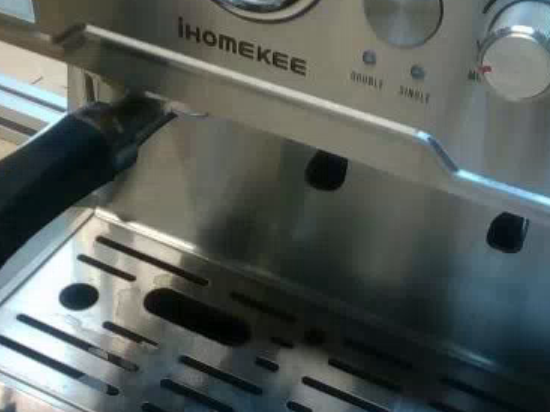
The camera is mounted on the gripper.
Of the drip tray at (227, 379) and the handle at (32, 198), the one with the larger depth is the drip tray.
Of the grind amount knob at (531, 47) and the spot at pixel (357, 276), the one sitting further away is the spot at pixel (357, 276).
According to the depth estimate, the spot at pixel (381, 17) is twenty-three centimetres from the camera.
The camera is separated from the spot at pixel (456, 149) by twenty-four centimetres.
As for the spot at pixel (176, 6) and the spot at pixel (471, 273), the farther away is the spot at pixel (471, 273).
